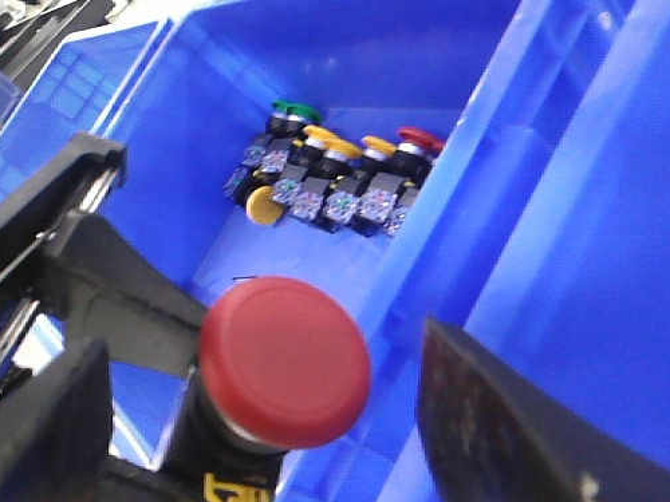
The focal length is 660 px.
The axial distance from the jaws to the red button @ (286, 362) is 26 mm.
